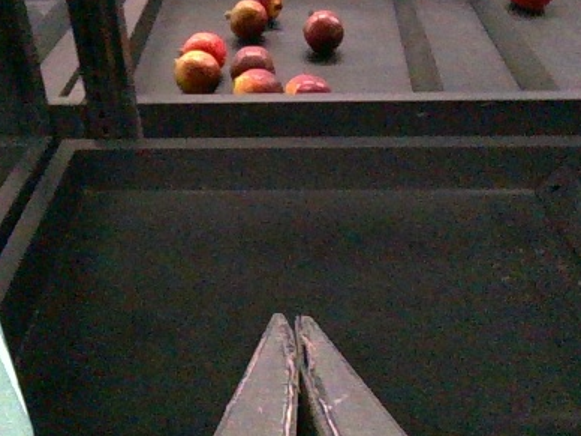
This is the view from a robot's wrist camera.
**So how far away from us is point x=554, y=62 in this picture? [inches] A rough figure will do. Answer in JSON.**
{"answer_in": 45}

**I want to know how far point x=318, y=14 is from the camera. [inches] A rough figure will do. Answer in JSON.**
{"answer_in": 45}

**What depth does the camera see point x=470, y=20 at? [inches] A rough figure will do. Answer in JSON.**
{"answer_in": 52}

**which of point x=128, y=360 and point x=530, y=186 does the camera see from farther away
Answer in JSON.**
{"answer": "point x=530, y=186"}

